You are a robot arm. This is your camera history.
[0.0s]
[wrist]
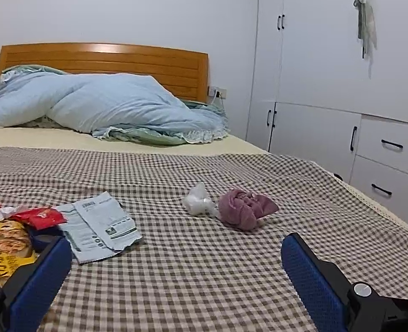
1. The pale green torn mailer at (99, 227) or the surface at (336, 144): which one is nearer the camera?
pale green torn mailer at (99, 227)
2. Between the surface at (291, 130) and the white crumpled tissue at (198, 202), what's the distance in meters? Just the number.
1.379
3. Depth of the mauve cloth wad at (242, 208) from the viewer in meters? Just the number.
0.424
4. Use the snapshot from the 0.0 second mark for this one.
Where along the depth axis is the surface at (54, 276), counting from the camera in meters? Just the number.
0.082
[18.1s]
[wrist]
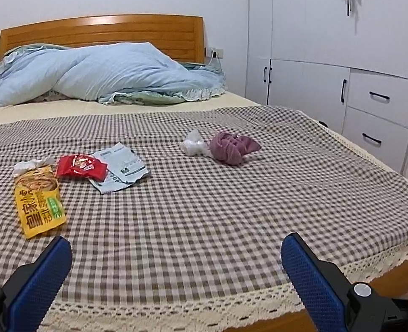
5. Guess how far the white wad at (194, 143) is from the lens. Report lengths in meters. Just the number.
0.568
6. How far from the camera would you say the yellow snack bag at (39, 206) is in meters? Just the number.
0.287
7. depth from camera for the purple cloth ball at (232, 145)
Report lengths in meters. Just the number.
0.522
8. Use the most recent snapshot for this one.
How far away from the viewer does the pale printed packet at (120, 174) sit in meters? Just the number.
0.468
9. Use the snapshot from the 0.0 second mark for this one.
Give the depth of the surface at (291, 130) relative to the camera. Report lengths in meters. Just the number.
1.669
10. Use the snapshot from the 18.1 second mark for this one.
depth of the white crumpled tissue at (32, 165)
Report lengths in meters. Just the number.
0.417
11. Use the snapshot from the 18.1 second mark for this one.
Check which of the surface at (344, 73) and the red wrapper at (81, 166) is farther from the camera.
surface at (344, 73)
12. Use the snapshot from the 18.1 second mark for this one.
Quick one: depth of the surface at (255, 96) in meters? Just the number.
2.155
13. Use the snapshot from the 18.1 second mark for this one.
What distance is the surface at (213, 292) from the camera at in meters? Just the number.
0.238
